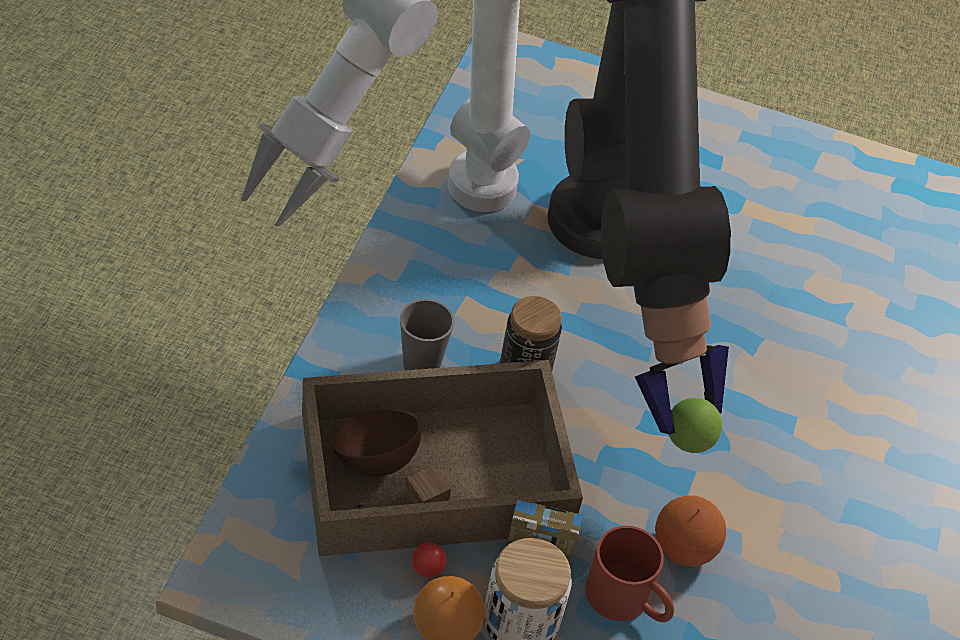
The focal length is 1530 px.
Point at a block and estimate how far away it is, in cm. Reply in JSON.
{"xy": [427, 487], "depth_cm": 177.8}
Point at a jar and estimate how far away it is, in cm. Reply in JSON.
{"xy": [527, 591], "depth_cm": 162.7}
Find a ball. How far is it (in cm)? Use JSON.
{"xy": [429, 560], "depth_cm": 172.1}
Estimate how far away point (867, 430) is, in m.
1.949
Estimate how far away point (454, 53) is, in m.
3.536
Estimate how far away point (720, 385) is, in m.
1.768
